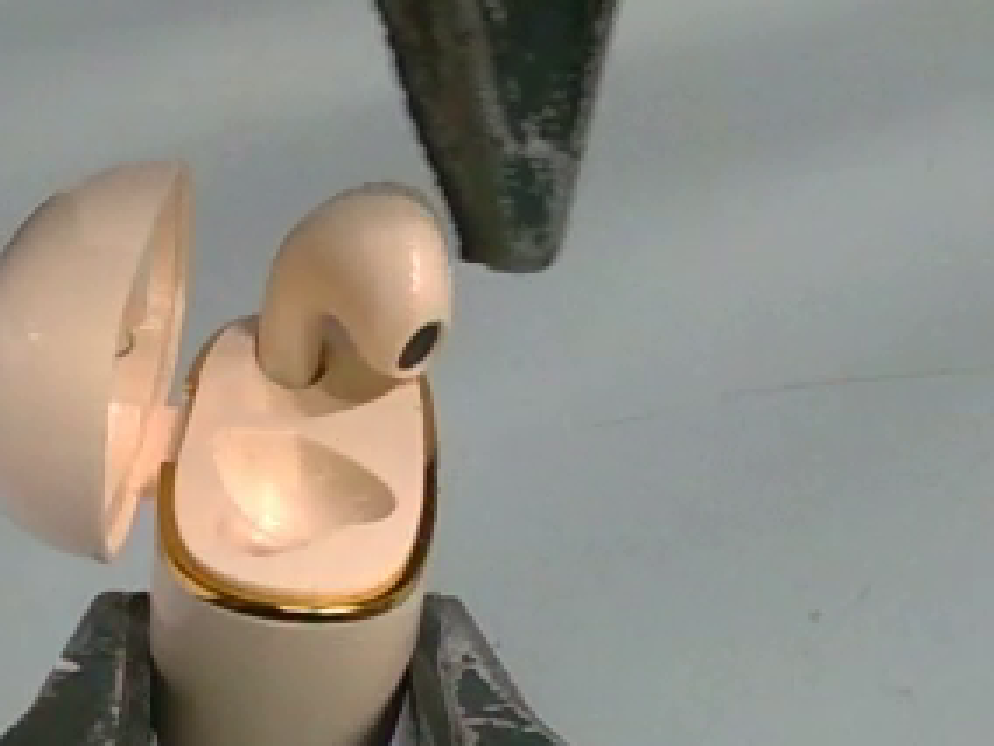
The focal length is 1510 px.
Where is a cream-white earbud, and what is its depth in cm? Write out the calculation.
Location: (365, 257)
Edge pixels: (267, 287), (453, 287)
Apparent size = 453 - 267 = 186 px
Actual size ~ 1.6 cm
Depth = focal length * actual size / apparent size = 1510 * 1.6 / 186 = 13.0 cm
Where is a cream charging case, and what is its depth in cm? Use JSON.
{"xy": [281, 474], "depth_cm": 12.1}
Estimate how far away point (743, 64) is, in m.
0.490
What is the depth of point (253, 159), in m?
0.574
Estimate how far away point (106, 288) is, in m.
0.116
